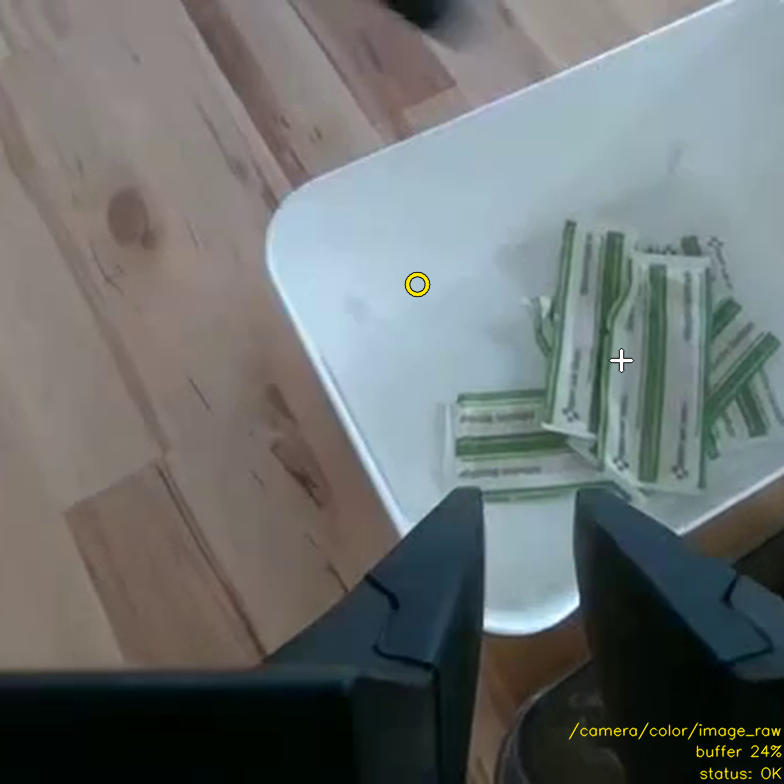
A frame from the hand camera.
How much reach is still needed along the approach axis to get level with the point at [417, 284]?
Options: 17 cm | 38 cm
17 cm
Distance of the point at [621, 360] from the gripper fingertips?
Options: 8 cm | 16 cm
16 cm
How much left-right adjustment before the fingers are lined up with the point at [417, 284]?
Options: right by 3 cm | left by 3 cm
left by 3 cm
